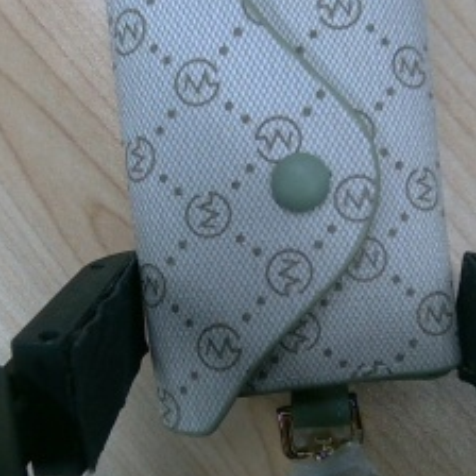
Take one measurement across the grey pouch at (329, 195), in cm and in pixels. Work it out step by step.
Actual span ≈ 5.4 cm
Edges: (135, 217), (437, 183)
Span in pixels = √((437 - 135)² + (217 - 183)²) = 304 px
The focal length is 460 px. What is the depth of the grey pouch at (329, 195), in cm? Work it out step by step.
Distance = focal length · actual span / span in pixels = 460 · 5.4 / 304 = 8.2 cm
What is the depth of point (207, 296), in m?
0.08
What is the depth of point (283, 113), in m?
0.07
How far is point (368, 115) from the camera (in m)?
0.07
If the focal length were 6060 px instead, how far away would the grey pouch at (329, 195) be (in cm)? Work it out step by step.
Distance = focal length · actual span / span in pixels = 6060 · 5.4 / 304 = 107.6 cm
